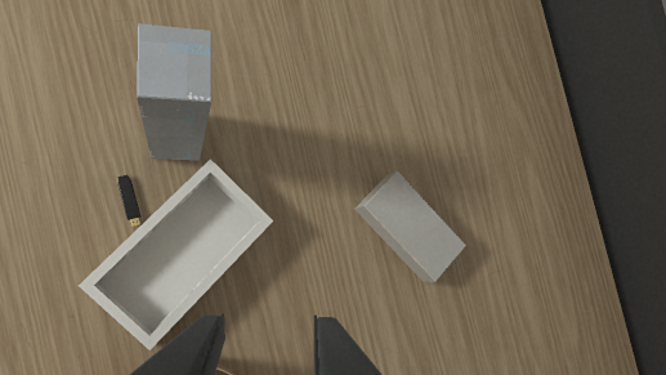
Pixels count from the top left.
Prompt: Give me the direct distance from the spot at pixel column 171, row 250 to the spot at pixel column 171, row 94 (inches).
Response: approx. 8 in

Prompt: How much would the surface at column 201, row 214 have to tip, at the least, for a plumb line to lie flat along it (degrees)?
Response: approx. 90°

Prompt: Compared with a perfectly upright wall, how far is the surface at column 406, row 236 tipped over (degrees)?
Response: approx. 89°

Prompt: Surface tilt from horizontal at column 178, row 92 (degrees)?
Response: approx. 2°

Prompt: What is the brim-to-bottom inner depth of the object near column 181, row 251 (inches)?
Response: approx. 1 in

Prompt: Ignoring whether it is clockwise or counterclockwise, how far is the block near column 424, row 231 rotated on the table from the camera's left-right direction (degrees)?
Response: approx. 44°

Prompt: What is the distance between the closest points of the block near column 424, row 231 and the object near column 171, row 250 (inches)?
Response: approx. 4 in

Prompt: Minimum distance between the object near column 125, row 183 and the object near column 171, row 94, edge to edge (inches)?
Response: approx. 1 in

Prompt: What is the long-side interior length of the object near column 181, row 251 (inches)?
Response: approx. 6 in

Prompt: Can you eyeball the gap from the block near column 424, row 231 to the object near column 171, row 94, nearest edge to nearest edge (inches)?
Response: approx. 7 in

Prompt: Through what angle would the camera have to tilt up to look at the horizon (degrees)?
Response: approx. 70°

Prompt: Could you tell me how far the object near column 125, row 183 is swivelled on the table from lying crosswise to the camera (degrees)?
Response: approx. 73°

